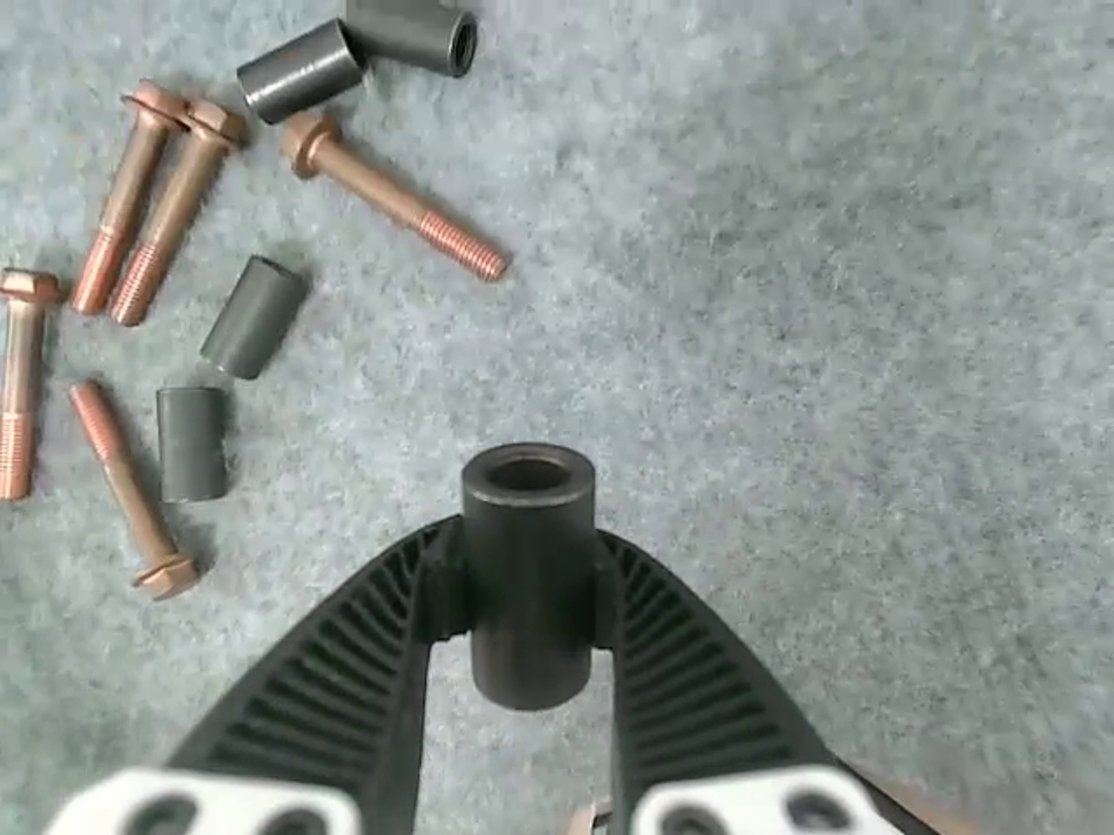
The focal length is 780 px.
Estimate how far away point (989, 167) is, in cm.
21.2
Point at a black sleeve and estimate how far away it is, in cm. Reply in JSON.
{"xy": [526, 512], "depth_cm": 11.2}
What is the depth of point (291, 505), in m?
0.247
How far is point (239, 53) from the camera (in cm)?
24.6
